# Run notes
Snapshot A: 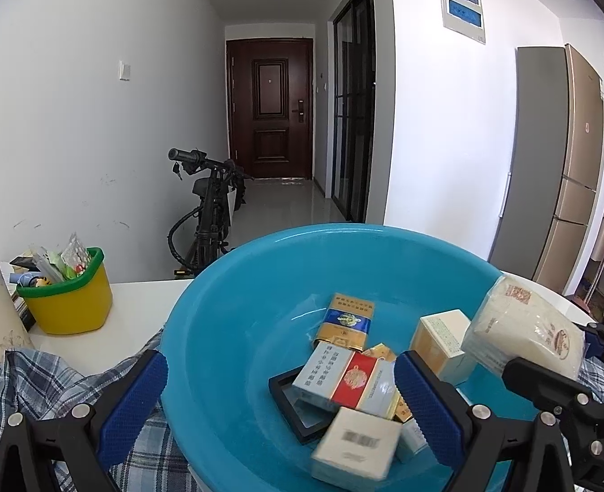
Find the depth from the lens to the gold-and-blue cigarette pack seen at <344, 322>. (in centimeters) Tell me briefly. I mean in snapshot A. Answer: About 30 cm from the camera.
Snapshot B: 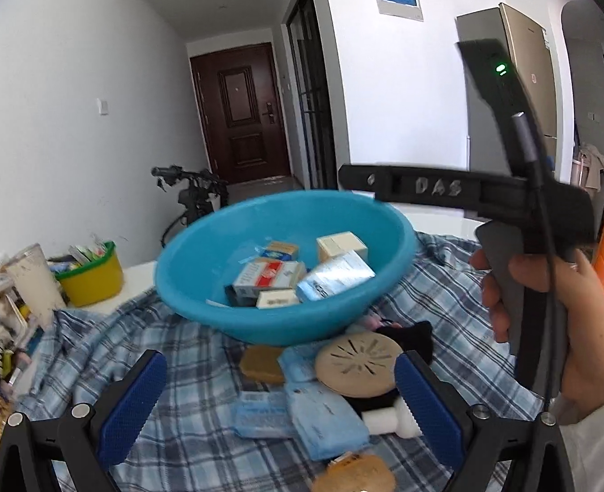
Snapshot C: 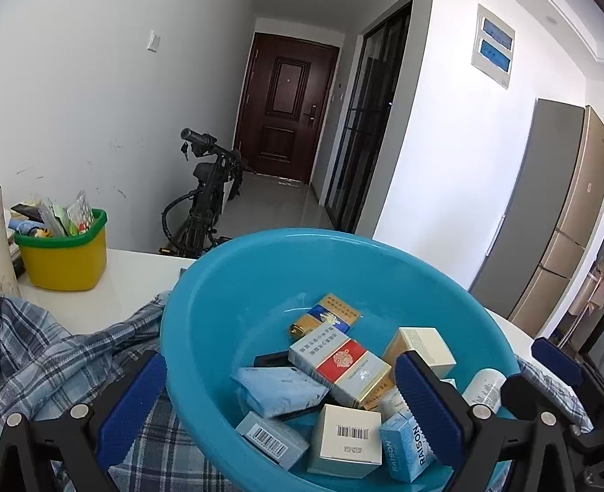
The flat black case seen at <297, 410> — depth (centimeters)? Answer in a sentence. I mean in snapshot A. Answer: It's 21 cm away.
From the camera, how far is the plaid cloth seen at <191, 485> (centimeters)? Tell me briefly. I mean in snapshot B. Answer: Looks like 16 cm.
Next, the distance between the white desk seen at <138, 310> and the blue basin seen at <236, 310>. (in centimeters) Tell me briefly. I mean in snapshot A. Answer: Estimated: 19 cm.
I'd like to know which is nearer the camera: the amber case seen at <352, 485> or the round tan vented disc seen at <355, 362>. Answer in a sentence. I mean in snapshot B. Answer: The amber case is nearer.
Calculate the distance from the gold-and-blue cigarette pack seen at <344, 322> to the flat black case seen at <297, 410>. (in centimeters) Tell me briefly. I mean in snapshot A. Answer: roughly 12 cm
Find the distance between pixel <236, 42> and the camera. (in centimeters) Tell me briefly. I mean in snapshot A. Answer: 309 cm, roughly.
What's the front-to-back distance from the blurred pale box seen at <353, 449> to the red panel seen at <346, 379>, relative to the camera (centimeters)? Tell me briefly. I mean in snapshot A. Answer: About 6 cm further away.
